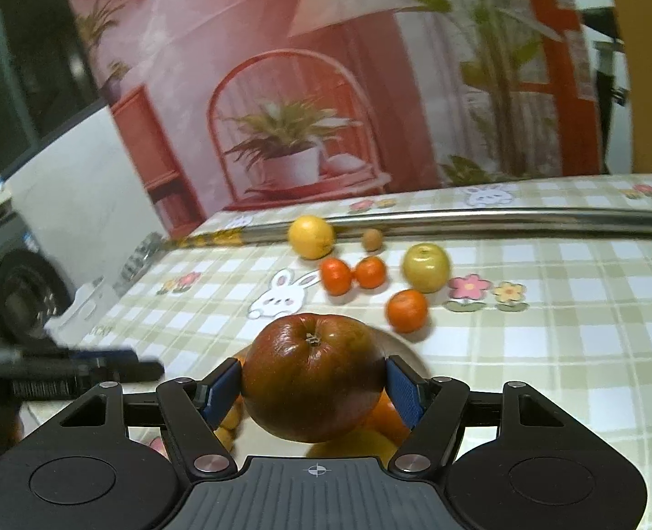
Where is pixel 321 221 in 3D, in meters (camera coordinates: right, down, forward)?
(-0.005, -0.054, 0.422)

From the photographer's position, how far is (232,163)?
2.738 feet

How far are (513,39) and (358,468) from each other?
2.373ft

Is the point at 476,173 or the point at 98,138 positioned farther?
the point at 98,138

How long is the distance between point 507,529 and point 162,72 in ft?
3.222

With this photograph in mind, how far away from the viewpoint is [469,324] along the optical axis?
26.5 cm

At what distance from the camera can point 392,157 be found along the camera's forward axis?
0.716 m

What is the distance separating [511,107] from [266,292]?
1.906 ft

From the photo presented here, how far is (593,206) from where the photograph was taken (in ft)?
1.108

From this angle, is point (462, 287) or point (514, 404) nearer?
point (514, 404)

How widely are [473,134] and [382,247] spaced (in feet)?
1.315

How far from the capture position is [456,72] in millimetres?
559

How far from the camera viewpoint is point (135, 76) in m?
0.737

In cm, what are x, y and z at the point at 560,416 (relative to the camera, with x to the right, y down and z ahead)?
(5.9, 3.6, 6.4)

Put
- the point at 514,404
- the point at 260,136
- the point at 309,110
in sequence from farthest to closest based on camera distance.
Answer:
the point at 260,136
the point at 309,110
the point at 514,404

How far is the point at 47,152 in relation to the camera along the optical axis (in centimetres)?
108.3

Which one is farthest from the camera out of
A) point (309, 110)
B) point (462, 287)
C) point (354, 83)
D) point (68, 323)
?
point (68, 323)

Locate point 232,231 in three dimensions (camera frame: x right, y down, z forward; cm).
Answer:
(-15.5, -5.6, 55.5)

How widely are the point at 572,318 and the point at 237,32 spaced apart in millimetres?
794

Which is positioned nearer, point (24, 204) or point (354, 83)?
point (354, 83)

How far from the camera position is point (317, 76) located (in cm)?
64.8

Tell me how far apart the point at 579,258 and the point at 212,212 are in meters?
0.899

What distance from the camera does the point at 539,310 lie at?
0.247m
